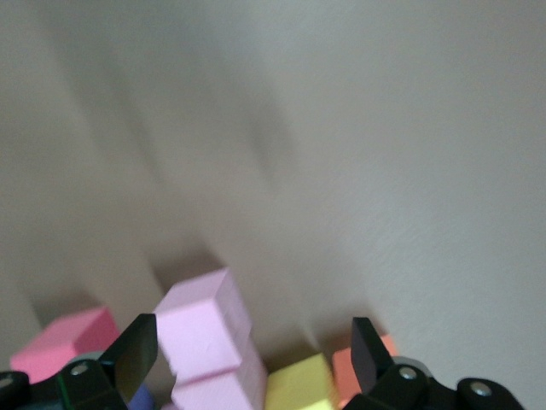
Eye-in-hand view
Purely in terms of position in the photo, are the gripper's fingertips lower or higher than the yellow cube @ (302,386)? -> higher
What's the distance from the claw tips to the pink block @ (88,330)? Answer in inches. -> 8
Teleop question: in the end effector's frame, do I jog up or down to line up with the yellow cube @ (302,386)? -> down
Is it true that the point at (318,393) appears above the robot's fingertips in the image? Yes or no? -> no
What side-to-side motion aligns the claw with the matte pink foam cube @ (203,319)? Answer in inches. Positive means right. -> -2
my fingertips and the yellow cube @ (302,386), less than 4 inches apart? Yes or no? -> no
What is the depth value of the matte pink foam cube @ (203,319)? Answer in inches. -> 10
